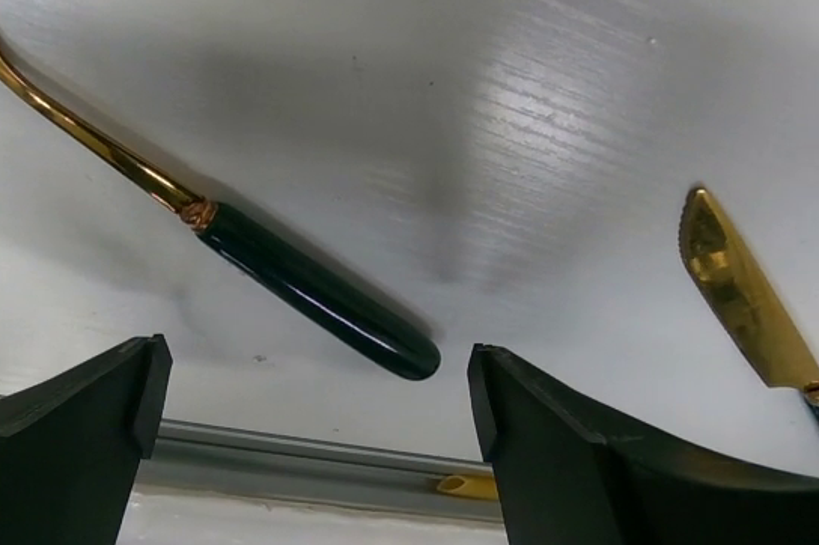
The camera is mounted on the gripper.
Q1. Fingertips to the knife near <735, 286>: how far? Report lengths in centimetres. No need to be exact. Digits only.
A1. 12

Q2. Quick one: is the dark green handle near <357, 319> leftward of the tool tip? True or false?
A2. False.

